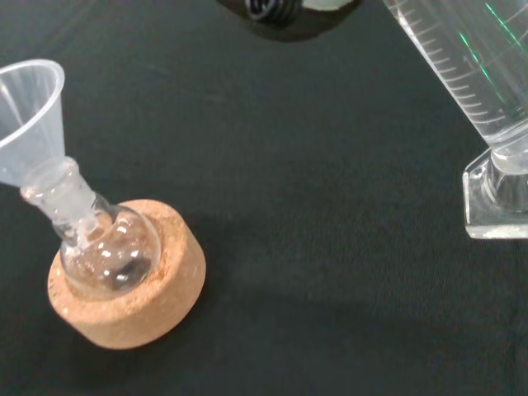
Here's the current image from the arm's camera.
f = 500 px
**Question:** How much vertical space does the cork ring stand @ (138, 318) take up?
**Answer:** 3.6 centimeters.

